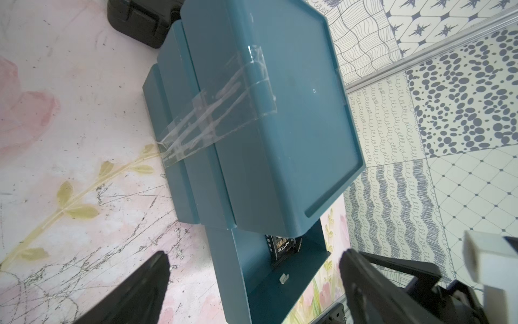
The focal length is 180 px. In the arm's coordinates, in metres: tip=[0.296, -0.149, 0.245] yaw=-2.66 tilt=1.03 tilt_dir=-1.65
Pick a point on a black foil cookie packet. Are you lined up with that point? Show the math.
Black foil cookie packet: pixel (283, 246)
Spot straight below the gripper: (147, 240)
Gap right in the picture ≈ 0.193 m
Gap up in the picture ≈ -0.014 m
Picture right, in the arm's axes = (cos(yaw), sin(yaw)) = (cos(-2.66), sin(-2.66)) = (-0.886, -0.463)
Picture up, in the arm's axes = (-sin(yaw), cos(yaw)) = (0.463, -0.886)
Move = gap right · picture right + gap up · picture up = 0.193 · (-0.886, -0.463) + (-0.014) · (0.463, -0.886) = (-0.177, -0.077) m
Target = tip + move = (0.296, -0.149) + (-0.177, -0.077) = (0.119, -0.226) m
Distance to move = √((-0.177)² + (-0.077)²) = 0.193 m
Lined up (within 0.02 m)? 0.193 ≥ 0.02, so no
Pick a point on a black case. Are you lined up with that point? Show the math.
Black case: pixel (143, 19)
Spot straight below the gripper: (147, 240)
Gap right in the picture ≈ -0.070 m
Gap up in the picture ≈ 0.275 m
Picture right, in the arm's axes = (cos(yaw), sin(yaw)) = (cos(-2.66), sin(-2.66)) = (-0.886, -0.463)
Picture up, in the arm's axes = (-sin(yaw), cos(yaw)) = (0.463, -0.886)
Move = gap right · picture right + gap up · picture up = -0.070 · (-0.886, -0.463) + 0.275 · (0.463, -0.886) = (0.189, -0.211) m
Target = tip + move = (0.296, -0.149) + (0.189, -0.211) = (0.485, -0.360) m
Distance to move = √(0.189² + (-0.211)²) = 0.283 m
Lined up (within 0.02 m)? 0.283 ≥ 0.02, so no
